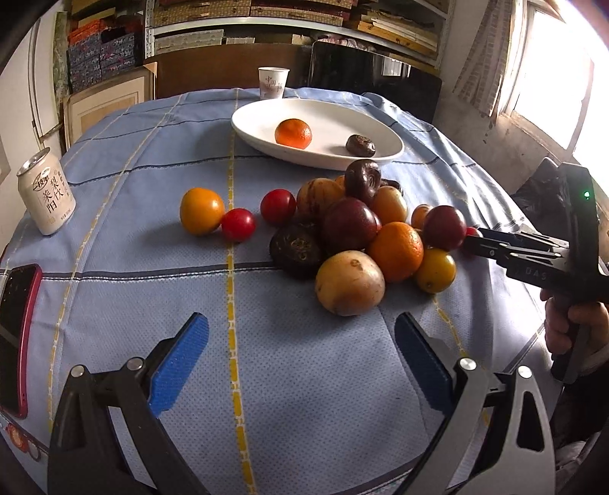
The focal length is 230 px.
How wide is the tan round fruit at (349, 282) from the gripper's point of view (cm)? Leave out the unit.
4.3
